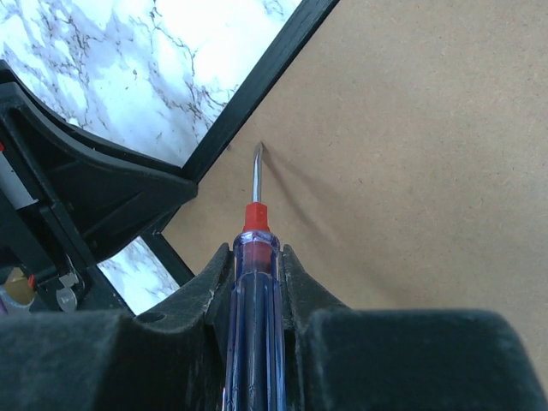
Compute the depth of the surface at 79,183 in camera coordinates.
0.174 m.
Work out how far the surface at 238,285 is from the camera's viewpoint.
0.107 m.
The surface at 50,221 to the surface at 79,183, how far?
0.024 m.
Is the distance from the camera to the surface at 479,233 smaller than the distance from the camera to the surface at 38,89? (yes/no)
Yes.
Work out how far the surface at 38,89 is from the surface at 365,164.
0.310 m.
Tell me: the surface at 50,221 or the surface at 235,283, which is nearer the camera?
The surface at 235,283.
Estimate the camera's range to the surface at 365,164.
0.187 m.
